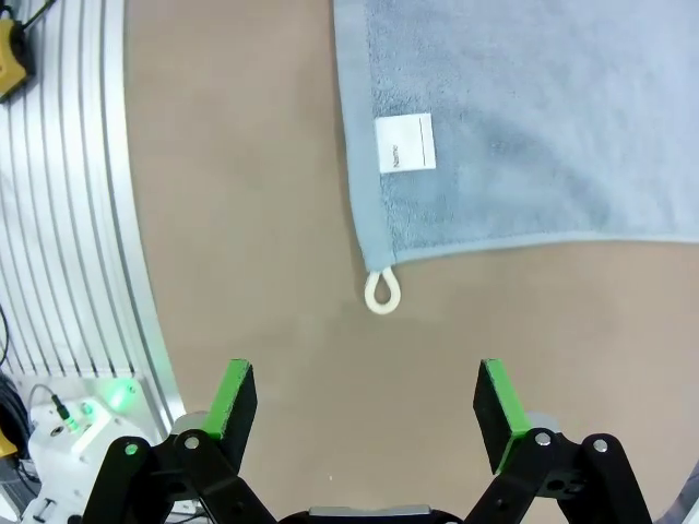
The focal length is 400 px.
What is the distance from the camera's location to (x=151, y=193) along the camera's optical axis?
0.223 metres

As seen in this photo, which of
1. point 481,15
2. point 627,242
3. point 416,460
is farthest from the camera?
point 416,460

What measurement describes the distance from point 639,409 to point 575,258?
0.195 meters

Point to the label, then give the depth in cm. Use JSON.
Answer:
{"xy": [405, 142], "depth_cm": 22.1}

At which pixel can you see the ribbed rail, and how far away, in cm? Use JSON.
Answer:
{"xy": [66, 218], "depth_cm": 35.8}

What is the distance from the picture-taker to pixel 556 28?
0.200 meters

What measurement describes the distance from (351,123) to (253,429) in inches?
8.81

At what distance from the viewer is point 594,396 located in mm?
283

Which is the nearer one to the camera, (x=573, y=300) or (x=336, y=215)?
(x=336, y=215)

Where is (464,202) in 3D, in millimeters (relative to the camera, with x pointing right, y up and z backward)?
(69, 42, -232)

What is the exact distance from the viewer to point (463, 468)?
0.972 ft

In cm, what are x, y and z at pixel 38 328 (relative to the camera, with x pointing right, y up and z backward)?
(-40.5, -7.3, -39.5)

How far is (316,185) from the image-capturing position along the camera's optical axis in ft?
0.745

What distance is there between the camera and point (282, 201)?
0.229 meters

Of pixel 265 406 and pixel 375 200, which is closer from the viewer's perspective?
pixel 375 200

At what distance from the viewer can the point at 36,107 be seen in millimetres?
319

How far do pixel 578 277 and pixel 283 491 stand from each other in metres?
0.288

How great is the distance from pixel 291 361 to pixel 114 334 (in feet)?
0.898

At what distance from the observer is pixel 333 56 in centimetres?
20.5
